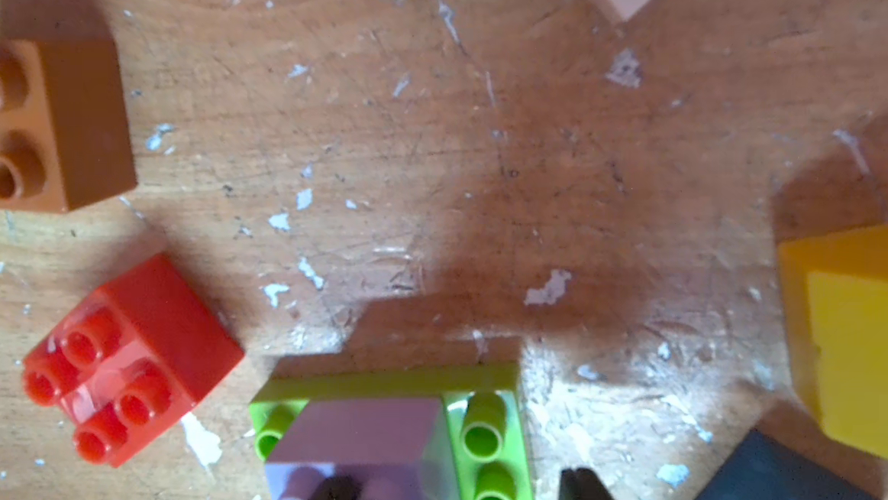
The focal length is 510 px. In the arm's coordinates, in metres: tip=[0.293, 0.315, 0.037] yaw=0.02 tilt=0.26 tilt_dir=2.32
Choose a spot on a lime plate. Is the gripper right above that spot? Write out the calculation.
Lime plate: at (489, 449)
Going straight down, the gripper lands at: (469, 458)
Error right in the picture ~ 0.003 m
Error up in the picture ~ 0.001 m
Picture right, in the arm's axes = (cos(yaw), sin(yaw)) = (cos(0.02), sin(0.02)) = (1.000, 0.020)
Picture up, in the arm's axes = (-sin(yaw), cos(yaw)) = (-0.020, 1.000)
Move = error right * picture right + error up * picture up = 0.003 * (1.000, 0.020) + 0.001 * (-0.020, 1.000) = (0.003, 0.001) m
Target = tip + move = (0.293, 0.315) + (0.003, 0.001) = (0.296, 0.316) m
Length of the move = sqrt(0.003**2 + 0.001**2) = 0.003 m
Lined up (within 0.02 m)? 0.003 < 0.02, so yes
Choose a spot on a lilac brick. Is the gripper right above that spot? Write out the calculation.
Lilac brick: at (367, 434)
Going straight down, the gripper lands at: (469, 458)
Error right in the picture ~ -0.020 m
Error up in the picture ~ 0.007 m
Picture right, in the arm's axes = (cos(yaw), sin(yaw)) = (cos(0.02), sin(0.02)) = (1.000, 0.020)
Picture up, in the arm's axes = (-sin(yaw), cos(yaw)) = (-0.020, 1.000)
Move = error right * picture right + error up * picture up = -0.020 * (1.000, 0.020) + 0.007 * (-0.020, 1.000) = (-0.020, 0.007) m
Target = tip + move = (0.293, 0.315) + (-0.020, 0.007) = (0.273, 0.322) m
Length of the move = sqrt((-0.020)**2 + 0.007**2) = 0.021 m
Lined up (within 0.02 m)? 0.021 >= 0.02, so no
